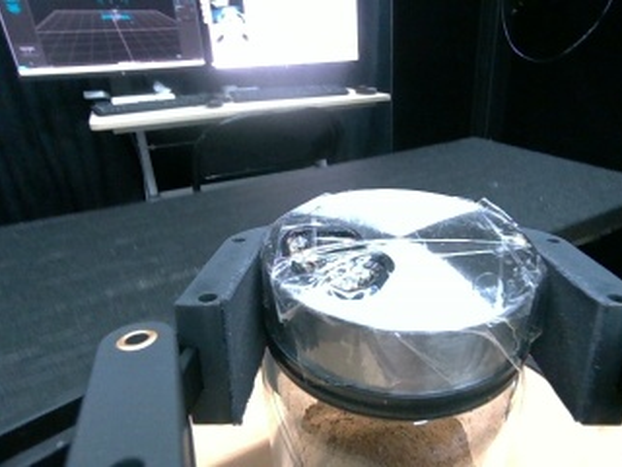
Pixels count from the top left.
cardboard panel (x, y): no cardboard panel in this image
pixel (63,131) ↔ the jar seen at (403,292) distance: 76.6 inches
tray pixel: tray not found
